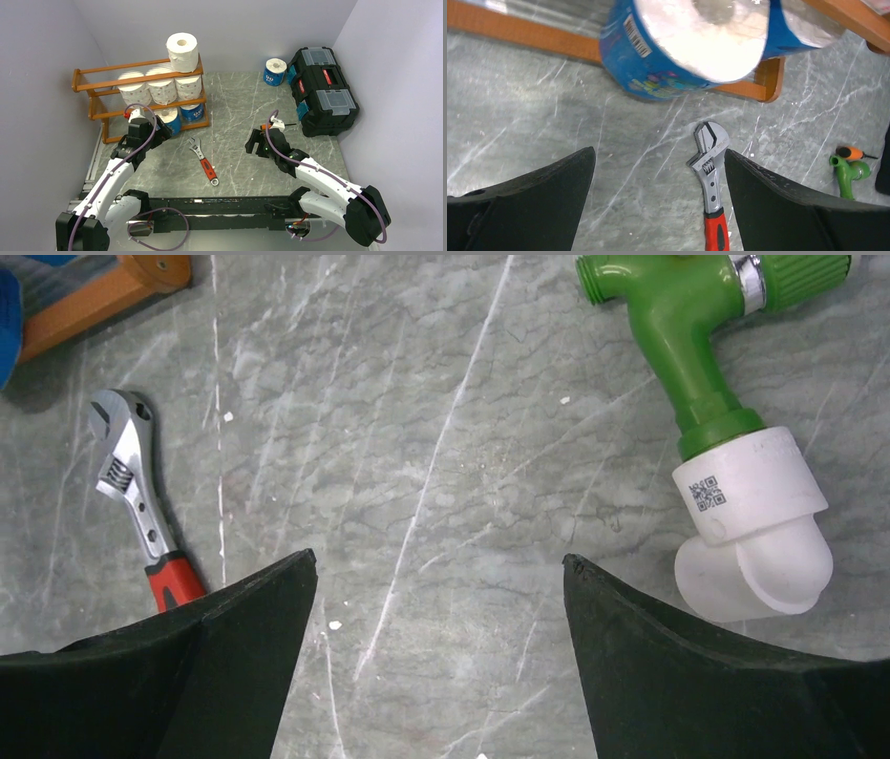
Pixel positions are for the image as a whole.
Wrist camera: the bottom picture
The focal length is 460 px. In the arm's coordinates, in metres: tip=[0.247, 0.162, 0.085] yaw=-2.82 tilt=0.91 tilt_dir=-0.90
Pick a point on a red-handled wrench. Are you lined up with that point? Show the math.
Red-handled wrench: at (131, 481)
Spot straight below the gripper: (505, 540)
Error right in the image ≈ -0.250 m
Error up in the image ≈ 0.030 m
Image right, in the arm's axes = (cos(yaw), sin(yaw)) = (cos(-2.82), sin(-2.82)) = (-0.949, -0.316)
Image up, in the arm's axes = (-sin(yaw), cos(yaw)) = (0.316, -0.949)
Move = error right × image right + error up × image up = -0.250 × (-0.949, -0.316) + 0.030 × (0.316, -0.949) = (0.247, 0.051) m
New position = tip + move = (0.247, 0.162) + (0.247, 0.051) = (0.494, 0.213) m
Distance to move = √(0.247² + 0.051²) = 0.252 m
Lined up (within 0.02 m)? 0.252 ≥ 0.02, so no
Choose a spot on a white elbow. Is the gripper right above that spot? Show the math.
White elbow: at (754, 491)
Spot straight below the gripper: (505, 540)
Error right in the image ≈ 0.093 m
Error up in the image ≈ 0.024 m
Image right, in the arm's axes = (cos(yaw), sin(yaw)) = (cos(-2.82), sin(-2.82)) = (-0.949, -0.316)
Image up, in the arm's axes = (-sin(yaw), cos(yaw)) = (0.316, -0.949)
Move = error right × image right + error up × image up = 0.093 × (-0.949, -0.316) + 0.024 × (0.316, -0.949) = (-0.081, -0.052) m
New position = tip + move = (0.247, 0.162) + (-0.081, -0.052) = (0.166, 0.110) m
Distance to move = √((-0.081)² + (-0.052)²) = 0.096 m
Lined up (within 0.02 m)? 0.096 ≥ 0.02, so no
